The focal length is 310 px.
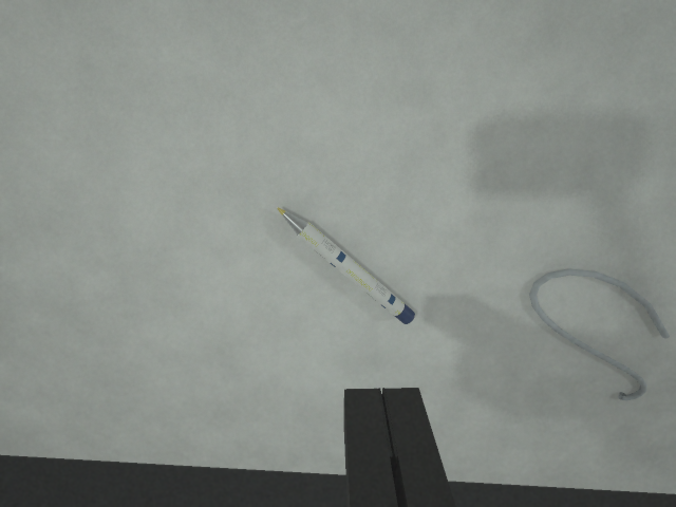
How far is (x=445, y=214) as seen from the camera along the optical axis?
22.5 cm

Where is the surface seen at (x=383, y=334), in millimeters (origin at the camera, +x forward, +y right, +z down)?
(273, 41, 71)

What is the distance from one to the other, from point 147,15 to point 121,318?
21.8 cm

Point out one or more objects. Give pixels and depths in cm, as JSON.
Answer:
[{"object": "marker", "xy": [349, 267], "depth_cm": 22.8}]

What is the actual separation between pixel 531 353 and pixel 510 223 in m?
0.139

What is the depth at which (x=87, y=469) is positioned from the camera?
5.540 ft

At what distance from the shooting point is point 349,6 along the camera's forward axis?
0.170 metres

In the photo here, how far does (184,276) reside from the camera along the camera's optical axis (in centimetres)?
24.2

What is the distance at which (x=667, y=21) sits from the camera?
177mm

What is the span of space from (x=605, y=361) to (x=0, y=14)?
0.512 m

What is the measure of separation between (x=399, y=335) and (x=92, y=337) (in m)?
0.266

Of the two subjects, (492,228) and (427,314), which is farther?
(427,314)

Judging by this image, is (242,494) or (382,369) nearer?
(382,369)

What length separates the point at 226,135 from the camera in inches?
7.78

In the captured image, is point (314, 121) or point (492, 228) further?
point (492, 228)

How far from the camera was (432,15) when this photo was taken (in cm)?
17.3

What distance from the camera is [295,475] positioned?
1765 millimetres

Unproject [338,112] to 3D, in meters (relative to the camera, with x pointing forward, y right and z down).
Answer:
(0.193, 0.000, -0.088)
